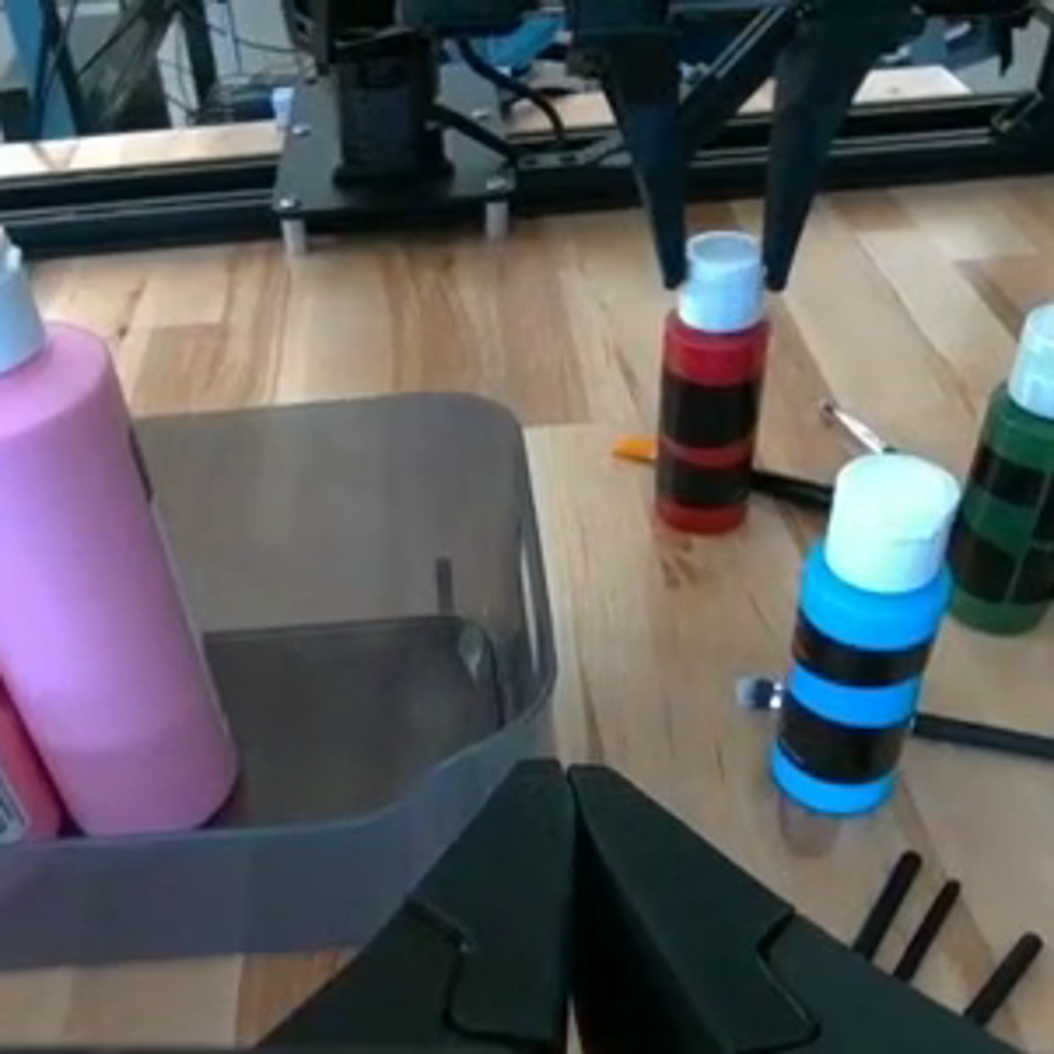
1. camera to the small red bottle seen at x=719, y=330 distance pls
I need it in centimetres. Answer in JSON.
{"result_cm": 35.2}
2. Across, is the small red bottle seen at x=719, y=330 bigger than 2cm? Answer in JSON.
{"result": true}
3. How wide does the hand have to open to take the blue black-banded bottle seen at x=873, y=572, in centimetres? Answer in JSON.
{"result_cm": 3.1}
